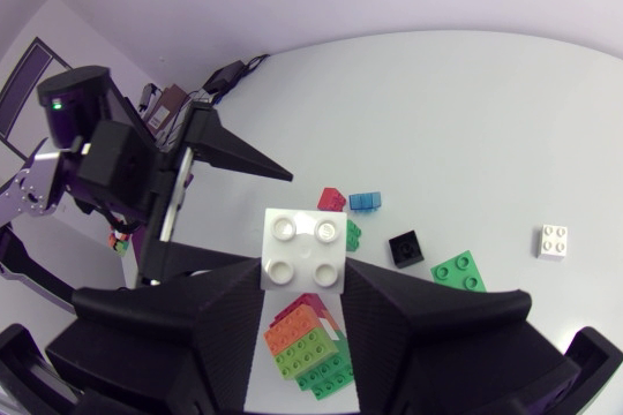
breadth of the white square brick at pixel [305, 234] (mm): 31
